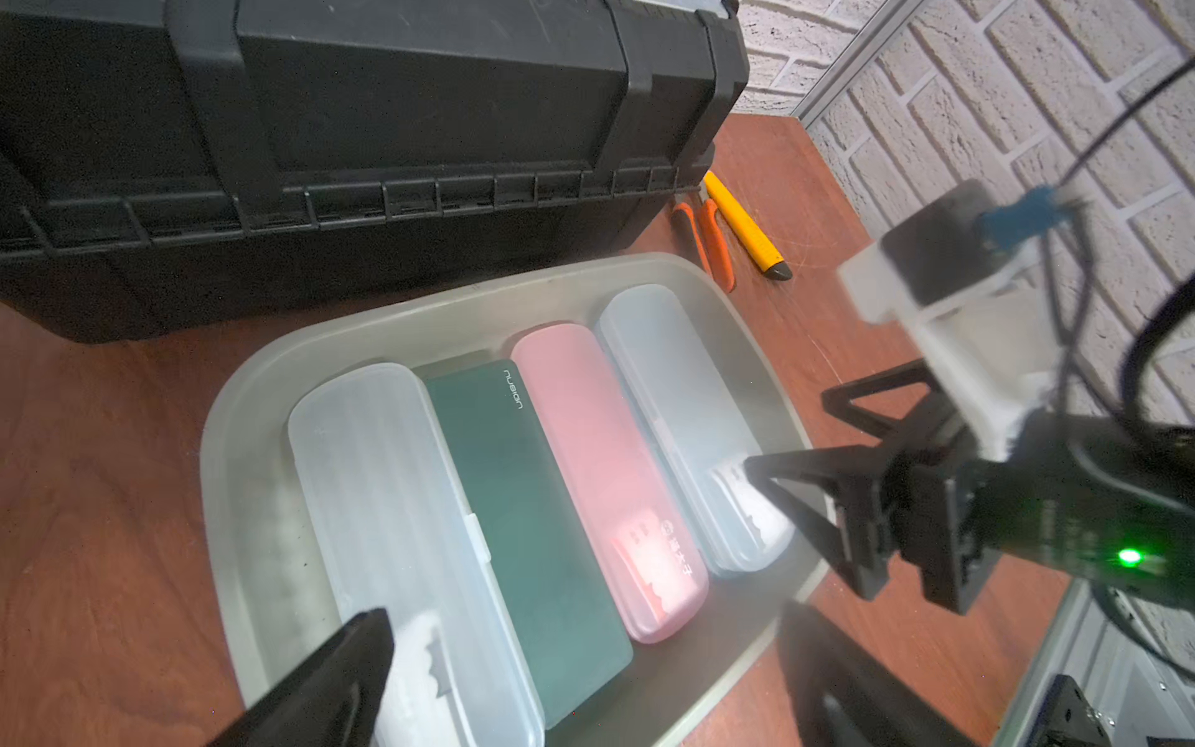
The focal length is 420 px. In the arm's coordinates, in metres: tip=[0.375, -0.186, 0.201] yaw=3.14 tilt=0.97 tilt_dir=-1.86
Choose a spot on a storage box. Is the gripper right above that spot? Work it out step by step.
Storage box: at (691, 416)
Where the gripper would land: (480, 608)
Offset right in the picture ~ 0.149 m
Offset up in the picture ~ 0.123 m
Picture right, in the arm's axes = (cos(yaw), sin(yaw)) = (cos(3.14), sin(3.14)) = (-1.000, 0.002)
Picture up, in the arm's axes = (-sin(yaw), cos(yaw)) = (-0.002, -1.000)
Move = offset right * picture right + offset up * picture up = 0.149 * (-1.000, 0.002) + 0.123 * (-0.002, -1.000) = (-0.149, -0.123) m
New position = tip + move = (0.375, -0.186) + (-0.149, -0.123) = (0.226, -0.309) m
Distance to move = sqrt((-0.149)**2 + (-0.123)**2) = 0.193 m
Lined up (within 0.02 m)? 0.193 >= 0.02, so no
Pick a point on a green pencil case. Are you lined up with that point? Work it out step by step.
Green pencil case: at (574, 642)
Where the gripper would land: (480, 608)
Offset right in the picture ~ 0.058 m
Offset up in the picture ~ -0.017 m
Picture right, in the arm's axes = (cos(yaw), sin(yaw)) = (cos(3.14), sin(3.14)) = (-1.000, 0.002)
Picture up, in the arm's axes = (-sin(yaw), cos(yaw)) = (-0.002, -1.000)
Move = offset right * picture right + offset up * picture up = 0.058 * (-1.000, 0.002) + (-0.017) * (-0.002, -1.000) = (-0.058, 0.017) m
New position = tip + move = (0.375, -0.186) + (-0.058, 0.017) = (0.317, -0.169) m
Distance to move = sqrt((-0.058)**2 + 0.017**2) = 0.060 m
Lined up (within 0.02 m)? 0.060 >= 0.02, so no
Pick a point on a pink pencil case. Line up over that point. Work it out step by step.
Pink pencil case: at (641, 540)
Where the gripper would land: (480, 608)
Offset right in the picture ~ 0.112 m
Offset up in the picture ~ 0.038 m
Picture right, in the arm's axes = (cos(yaw), sin(yaw)) = (cos(3.14), sin(3.14)) = (-1.000, 0.002)
Picture up, in the arm's axes = (-sin(yaw), cos(yaw)) = (-0.002, -1.000)
Move = offset right * picture right + offset up * picture up = 0.112 * (-1.000, 0.002) + 0.038 * (-0.002, -1.000) = (-0.112, -0.038) m
New position = tip + move = (0.375, -0.186) + (-0.112, -0.038) = (0.263, -0.224) m
Distance to move = sqrt((-0.112)**2 + (-0.038)**2) = 0.118 m
Lined up already (within 0.02 m)? 0.118 >= 0.02, so no
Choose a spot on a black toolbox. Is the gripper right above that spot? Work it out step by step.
Black toolbox: at (251, 157)
Where the gripper would land: (480, 608)
Offset right in the picture ~ -0.118 m
Offset up in the picture ~ 0.150 m
Picture right, in the arm's axes = (cos(yaw), sin(yaw)) = (cos(3.14), sin(3.14)) = (-1.000, 0.002)
Picture up, in the arm's axes = (-sin(yaw), cos(yaw)) = (-0.002, -1.000)
Move = offset right * picture right + offset up * picture up = -0.118 * (-1.000, 0.002) + 0.150 * (-0.002, -1.000) = (0.118, -0.150) m
New position = tip + move = (0.375, -0.186) + (0.118, -0.150) = (0.493, -0.336) m
Distance to move = sqrt(0.118**2 + (-0.150)**2) = 0.191 m
Lined up (within 0.02 m)? 0.191 >= 0.02, so no
